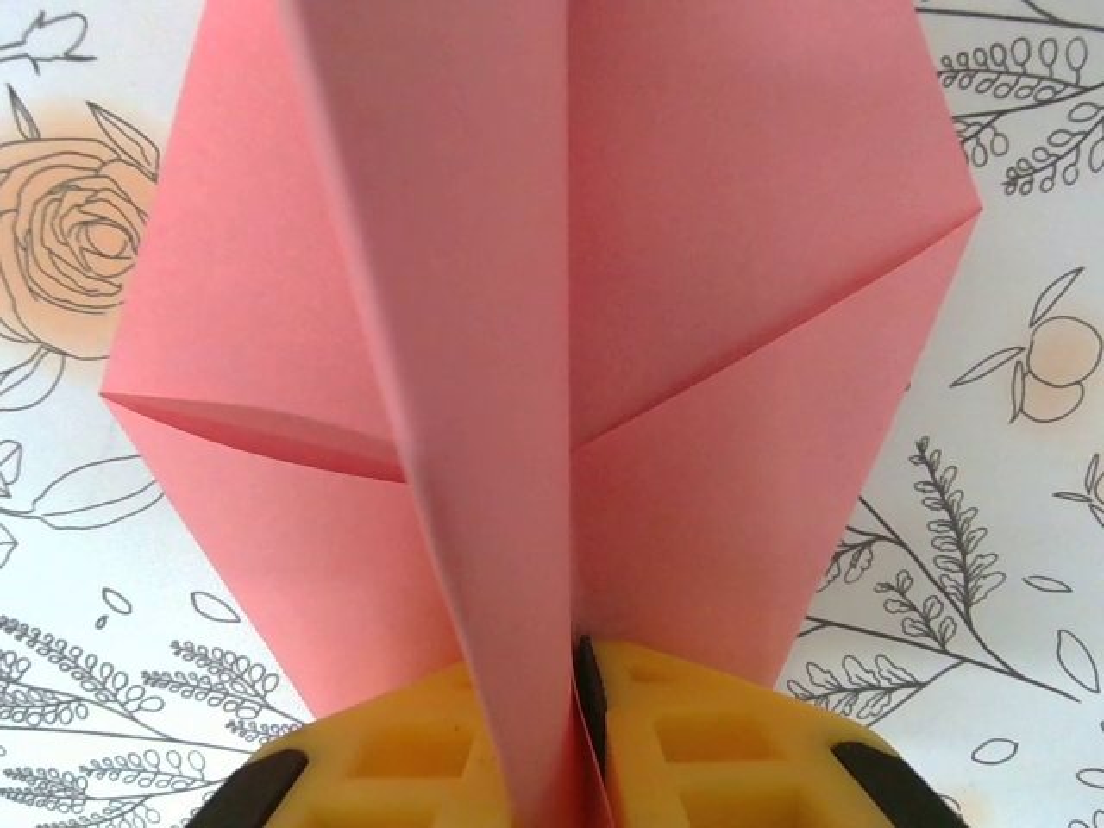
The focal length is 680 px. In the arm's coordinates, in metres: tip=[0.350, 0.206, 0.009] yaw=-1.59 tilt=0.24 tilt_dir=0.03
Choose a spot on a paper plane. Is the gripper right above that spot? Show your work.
Paper plane: pixel (692, 261)
Spot straight below the gripper: (565, 670)
Offset right in the picture ≈ 0.015 m
Offset up in the picture ≈ 0.054 m
Picture right, in the arm's axes = (cos(yaw), sin(yaw)) = (cos(-1.59), sin(-1.59)) = (-0.019, -1.000)
Picture up, in the arm's axes = (-sin(yaw), cos(yaw)) = (1.000, -0.019)
Move = offset right · picture right + offset up · picture up = 0.015 · (-0.019, -1.000) + 0.054 · (1.000, -0.019) = (0.054, -0.016) m
Target = tip + move = (0.350, 0.206) + (0.054, -0.016) = (0.404, 0.190) m
Length of the move = √(0.054² + (-0.016)²) = 0.056 m
Lined up (within 0.02 m)? 0.056 ≥ 0.02, so no
